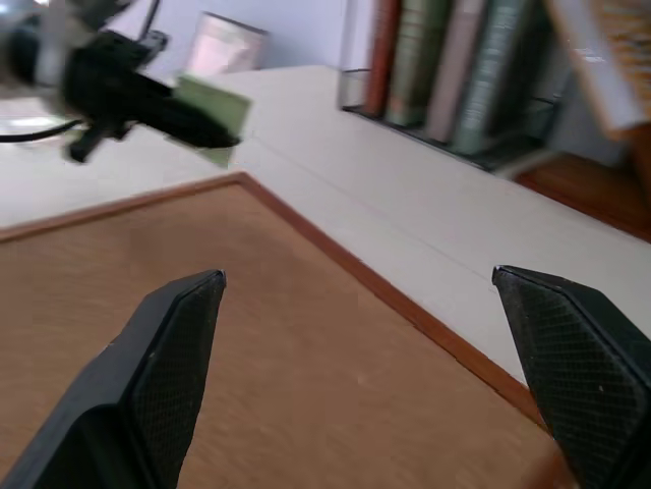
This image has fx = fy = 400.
[request] If I'm looking through this camera, how far away is the spot at pixel (65,289)?
[reply] ~27.3 centimetres
[request] I want to know how far the spot at pixel (166,450) is from the camera.
[reply] ~6.5 centimetres
[request] Give me the depth of the spot at pixel (323,439).
[reply] ~20.6 centimetres
[request] Would you say the spot at pixel (18,400) is behind the spot at pixel (390,130), depth-wise, from the camera's view?
[reply] nope
[request] Say which is more distant from the camera: the spot at pixel (420,73) or the spot at pixel (139,247).
[reply] the spot at pixel (420,73)
[request] Find the real distance, not the image one, between the spot at pixel (166,450) and the spot at pixel (139,247).
[reply] ~28.0 centimetres
